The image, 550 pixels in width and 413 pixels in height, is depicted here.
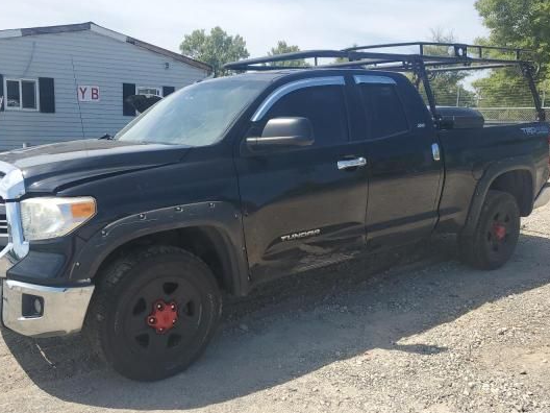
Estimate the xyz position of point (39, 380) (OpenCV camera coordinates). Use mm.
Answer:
(-1459, 1073, 3497)

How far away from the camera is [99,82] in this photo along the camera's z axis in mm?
18423

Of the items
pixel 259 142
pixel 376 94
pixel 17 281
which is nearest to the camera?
pixel 17 281

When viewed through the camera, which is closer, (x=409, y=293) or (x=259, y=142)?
(x=259, y=142)

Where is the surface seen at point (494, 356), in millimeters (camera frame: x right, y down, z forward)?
(1454, 992, 3852)

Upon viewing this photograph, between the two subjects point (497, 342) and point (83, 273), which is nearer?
point (83, 273)

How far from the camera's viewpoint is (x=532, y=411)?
318cm

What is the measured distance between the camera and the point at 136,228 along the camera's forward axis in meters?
3.24

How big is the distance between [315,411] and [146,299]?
116cm

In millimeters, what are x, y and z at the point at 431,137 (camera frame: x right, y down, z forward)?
(1329, -588, 4927)

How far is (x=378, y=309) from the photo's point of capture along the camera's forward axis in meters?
4.68

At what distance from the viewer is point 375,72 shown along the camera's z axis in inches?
188

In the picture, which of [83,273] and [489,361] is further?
[489,361]

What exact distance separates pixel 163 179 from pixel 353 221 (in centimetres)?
162

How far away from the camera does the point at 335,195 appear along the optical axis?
4.19 metres

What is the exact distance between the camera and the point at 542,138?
6074 millimetres

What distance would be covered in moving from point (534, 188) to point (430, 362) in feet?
10.2

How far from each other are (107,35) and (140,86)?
1.89 meters

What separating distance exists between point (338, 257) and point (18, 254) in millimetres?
2279

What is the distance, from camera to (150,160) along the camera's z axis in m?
3.44

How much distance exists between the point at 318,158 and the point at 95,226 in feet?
5.52

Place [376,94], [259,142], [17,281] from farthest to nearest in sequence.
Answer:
[376,94] > [259,142] > [17,281]

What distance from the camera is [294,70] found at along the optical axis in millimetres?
4474
